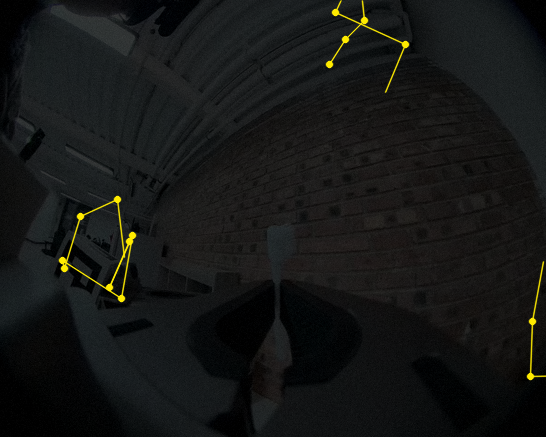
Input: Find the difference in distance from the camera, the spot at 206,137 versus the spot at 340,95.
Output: 61.0 centimetres
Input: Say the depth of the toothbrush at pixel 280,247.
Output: 10.4 centimetres
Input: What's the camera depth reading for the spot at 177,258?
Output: 112.3 centimetres
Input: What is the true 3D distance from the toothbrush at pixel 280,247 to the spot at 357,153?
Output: 54.6 centimetres
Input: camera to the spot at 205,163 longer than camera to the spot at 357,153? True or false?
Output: true
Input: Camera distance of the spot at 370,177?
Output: 40.8 centimetres
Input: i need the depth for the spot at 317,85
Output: 72.7 centimetres
